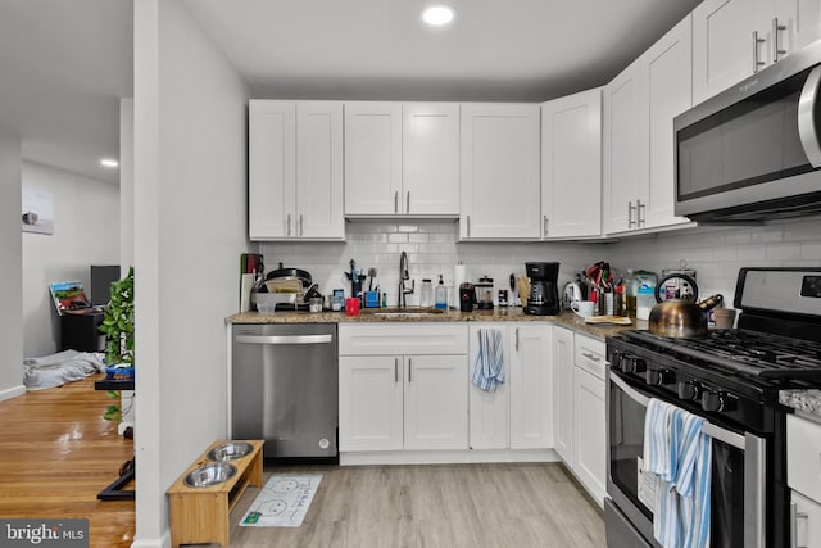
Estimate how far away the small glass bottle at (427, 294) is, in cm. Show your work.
Opposite edges: (426, 278), (426, 308)
True size ≈ 22.3 cm
Apparent size = 308 − 278 = 30 px
Focal length ≈ 440 px
Depth = focal length × true size / apparent size = 440 × 22.3 / 30 = 327.1 cm
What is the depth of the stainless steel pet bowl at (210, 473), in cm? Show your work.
Opposite edges: (184, 479), (236, 470)
True size ≈ 26.0 cm
Apparent size = √((236 − 184)² + (479 − 470)²) = 53 px
Depth = focal length × true size / apparent size = 440 × 26.0 / 53 = 215.8 cm
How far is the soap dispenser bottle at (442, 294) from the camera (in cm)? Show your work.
Opposite edges: (442, 274), (440, 310)
True size ≈ 26.4 cm
Apparent size = √((442 − 440)² + (310 − 274)²) = 36 px
Depth = focal length × true size / apparent size = 440 × 26.4 / 36 = 322.7 cm
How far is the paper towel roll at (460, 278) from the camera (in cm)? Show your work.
Opposite edges: (457, 263), (457, 291)
True size ≈ 19.8 cm
Apparent size = 291 − 263 = 28 px
Depth = focal length × true size / apparent size = 440 × 19.8 / 28 = 311.1 cm
